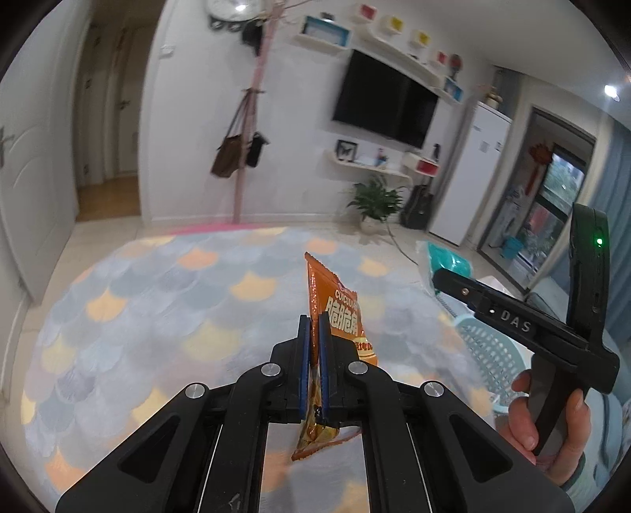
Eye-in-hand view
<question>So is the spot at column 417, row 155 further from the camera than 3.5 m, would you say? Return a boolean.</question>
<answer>False</answer>
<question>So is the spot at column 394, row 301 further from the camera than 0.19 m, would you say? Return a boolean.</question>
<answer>True</answer>
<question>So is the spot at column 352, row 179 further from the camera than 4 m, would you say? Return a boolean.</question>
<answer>False</answer>
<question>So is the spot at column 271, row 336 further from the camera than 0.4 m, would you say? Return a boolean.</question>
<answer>False</answer>
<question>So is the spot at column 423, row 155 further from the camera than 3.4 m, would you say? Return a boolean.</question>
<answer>False</answer>
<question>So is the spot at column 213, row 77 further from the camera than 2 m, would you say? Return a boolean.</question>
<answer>False</answer>
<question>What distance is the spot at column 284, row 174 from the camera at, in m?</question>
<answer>Roughly 1.79 m.</answer>
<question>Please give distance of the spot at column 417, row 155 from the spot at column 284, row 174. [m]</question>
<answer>Roughly 1.43 m.</answer>
